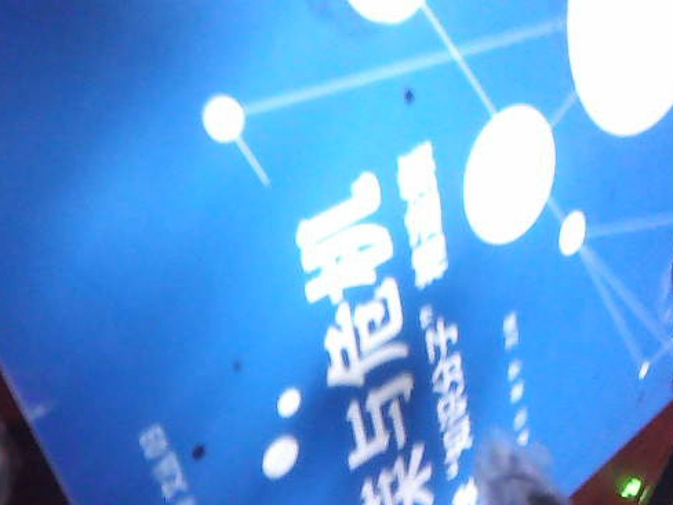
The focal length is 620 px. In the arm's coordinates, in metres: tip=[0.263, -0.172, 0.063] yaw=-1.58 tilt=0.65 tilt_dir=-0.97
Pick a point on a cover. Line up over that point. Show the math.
Cover: at (268, 196)
Spot straight below the gripper: (225, 442)
Error right in the picture ≈ 0.005 m
Error up in the picture ≈ 0.040 m
Picture right, in the arm's axes = (cos(yaw), sin(yaw)) = (cos(-1.58), sin(-1.58)) = (-0.009, -1.000)
Picture up, in the arm's axes = (-sin(yaw), cos(yaw)) = (1.000, -0.009)
Move = error right × picture right + error up × picture up = 0.005 × (-0.009, -1.000) + 0.040 × (1.000, -0.009) = (0.040, -0.005) m
New position = tip + move = (0.263, -0.172) + (0.040, -0.005) = (0.303, -0.177) m
Distance to move = √(0.040² + (-0.005)²) = 0.040 m
Lined up to begin with (within 0.02 m)? 0.040 ≥ 0.02, so no
